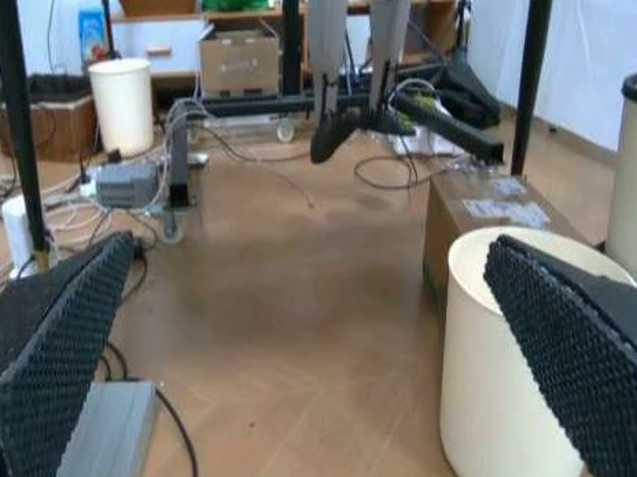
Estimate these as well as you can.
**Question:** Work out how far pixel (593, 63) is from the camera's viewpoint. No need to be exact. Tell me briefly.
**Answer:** 169 cm or so.

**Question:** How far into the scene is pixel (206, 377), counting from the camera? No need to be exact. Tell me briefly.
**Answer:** About 82 cm from the camera.

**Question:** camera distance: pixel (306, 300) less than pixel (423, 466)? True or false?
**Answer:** False

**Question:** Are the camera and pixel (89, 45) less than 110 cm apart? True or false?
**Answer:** False

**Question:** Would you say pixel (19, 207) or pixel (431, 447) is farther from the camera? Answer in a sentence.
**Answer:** That's pixel (19, 207).

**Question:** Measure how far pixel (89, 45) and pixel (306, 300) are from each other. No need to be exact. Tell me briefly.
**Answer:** approx 181 cm

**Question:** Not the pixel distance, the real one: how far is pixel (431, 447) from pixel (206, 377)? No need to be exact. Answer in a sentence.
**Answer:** It's about 40 cm.

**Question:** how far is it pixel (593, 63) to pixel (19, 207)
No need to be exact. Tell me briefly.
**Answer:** roughly 187 cm

